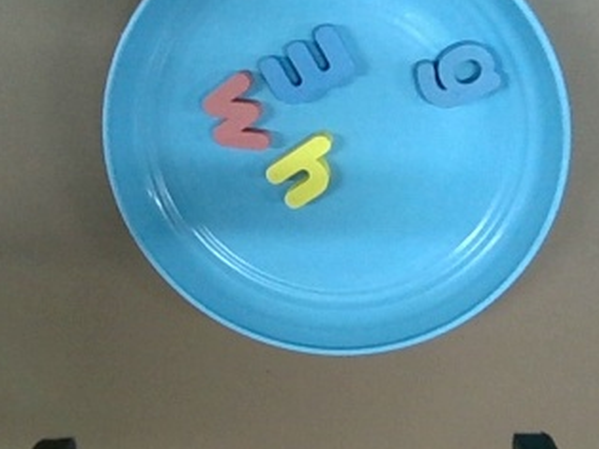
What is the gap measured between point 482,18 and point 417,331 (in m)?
0.143

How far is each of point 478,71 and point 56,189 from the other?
20.4 cm

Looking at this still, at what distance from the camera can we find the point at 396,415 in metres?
0.386

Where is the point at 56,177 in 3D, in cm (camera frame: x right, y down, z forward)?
(-11.5, -2.3, 35.6)

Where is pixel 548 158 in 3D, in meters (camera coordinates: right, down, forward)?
(0.105, -0.028, 0.304)

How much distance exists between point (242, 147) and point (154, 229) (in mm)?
54

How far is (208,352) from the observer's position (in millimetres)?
385

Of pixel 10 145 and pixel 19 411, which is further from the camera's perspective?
pixel 19 411

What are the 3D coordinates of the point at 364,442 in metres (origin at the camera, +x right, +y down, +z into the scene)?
(0.035, 0.115, 0.395)

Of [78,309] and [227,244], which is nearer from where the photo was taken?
[227,244]

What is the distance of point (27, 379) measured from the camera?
0.405 m

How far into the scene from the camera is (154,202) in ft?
1.103

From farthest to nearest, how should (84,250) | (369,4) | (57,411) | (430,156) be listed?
1. (57,411)
2. (84,250)
3. (430,156)
4. (369,4)

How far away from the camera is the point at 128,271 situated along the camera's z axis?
0.371 m

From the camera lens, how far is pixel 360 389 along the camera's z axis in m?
0.382

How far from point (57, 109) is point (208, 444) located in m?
0.193

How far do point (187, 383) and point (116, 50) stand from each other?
0.180 m

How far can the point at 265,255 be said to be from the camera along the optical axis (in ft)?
1.149

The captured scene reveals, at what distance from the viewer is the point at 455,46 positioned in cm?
30.0

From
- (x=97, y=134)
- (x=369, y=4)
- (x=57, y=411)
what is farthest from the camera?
(x=57, y=411)

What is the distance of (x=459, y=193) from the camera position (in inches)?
12.86

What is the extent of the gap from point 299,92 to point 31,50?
123 mm
